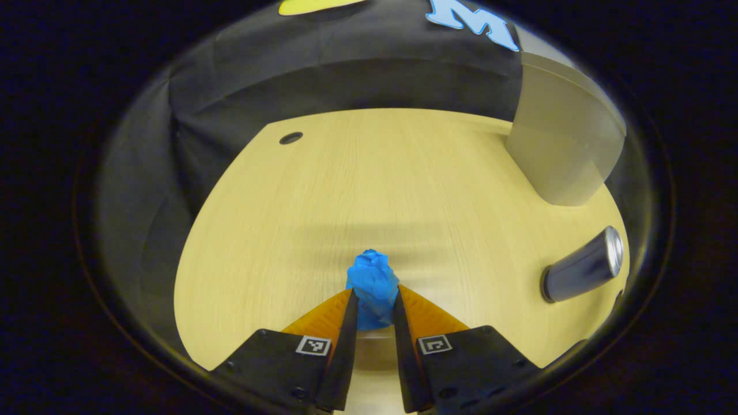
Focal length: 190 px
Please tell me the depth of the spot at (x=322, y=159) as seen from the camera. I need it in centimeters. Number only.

30.5

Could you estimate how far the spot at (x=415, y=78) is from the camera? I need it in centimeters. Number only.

33.9

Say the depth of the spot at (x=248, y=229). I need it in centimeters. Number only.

22.2

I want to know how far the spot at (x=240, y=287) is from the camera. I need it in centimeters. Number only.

16.8

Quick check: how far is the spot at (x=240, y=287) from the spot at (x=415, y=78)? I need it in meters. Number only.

0.585

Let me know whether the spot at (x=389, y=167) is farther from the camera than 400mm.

nope

